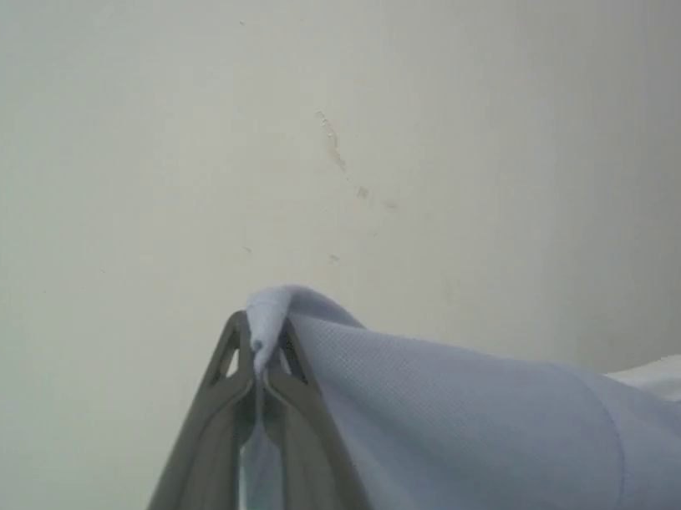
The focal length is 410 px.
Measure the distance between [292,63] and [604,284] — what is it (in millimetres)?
571

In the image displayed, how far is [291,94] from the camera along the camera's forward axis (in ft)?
1.858

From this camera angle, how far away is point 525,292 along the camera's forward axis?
2.160 feet

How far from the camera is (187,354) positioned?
0.526 meters

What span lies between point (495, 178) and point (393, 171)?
0.158 meters

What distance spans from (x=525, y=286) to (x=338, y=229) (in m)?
0.294

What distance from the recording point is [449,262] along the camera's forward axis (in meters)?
0.627

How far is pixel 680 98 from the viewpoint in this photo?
0.736 metres

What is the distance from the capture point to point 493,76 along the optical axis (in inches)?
25.52

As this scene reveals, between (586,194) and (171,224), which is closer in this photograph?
(171,224)

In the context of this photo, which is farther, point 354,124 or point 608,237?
point 608,237

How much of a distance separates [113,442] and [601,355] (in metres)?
0.730

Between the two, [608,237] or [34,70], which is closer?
[34,70]

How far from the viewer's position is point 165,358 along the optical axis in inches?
20.39

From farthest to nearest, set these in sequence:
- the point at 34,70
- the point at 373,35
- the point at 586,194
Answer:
the point at 586,194
the point at 373,35
the point at 34,70

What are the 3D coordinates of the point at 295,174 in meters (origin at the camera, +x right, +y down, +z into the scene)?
(-0.063, -0.109, 0.567)

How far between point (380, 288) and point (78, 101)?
0.470m

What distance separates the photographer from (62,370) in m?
0.482

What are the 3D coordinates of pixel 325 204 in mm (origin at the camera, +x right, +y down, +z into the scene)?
(-23, -68, 578)

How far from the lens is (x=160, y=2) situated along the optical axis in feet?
1.662

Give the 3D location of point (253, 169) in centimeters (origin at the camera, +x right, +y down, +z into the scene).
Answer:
(-11.8, -11.6, 55.0)

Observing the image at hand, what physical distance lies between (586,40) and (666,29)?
156mm

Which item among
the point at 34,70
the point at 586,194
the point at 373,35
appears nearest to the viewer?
the point at 34,70
